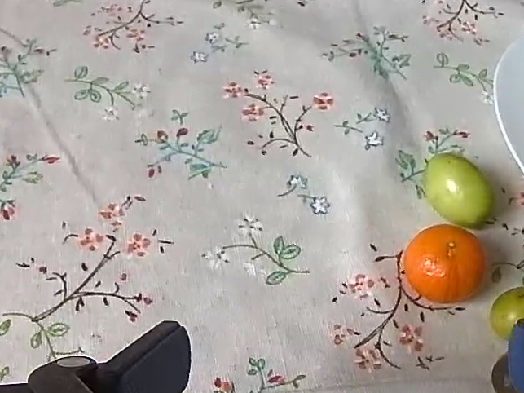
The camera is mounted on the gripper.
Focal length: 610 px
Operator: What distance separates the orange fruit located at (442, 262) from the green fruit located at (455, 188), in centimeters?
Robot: about 4cm
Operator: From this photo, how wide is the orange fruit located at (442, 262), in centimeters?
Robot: about 3cm
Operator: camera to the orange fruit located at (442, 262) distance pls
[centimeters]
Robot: about 23cm
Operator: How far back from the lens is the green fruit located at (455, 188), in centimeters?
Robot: about 26cm
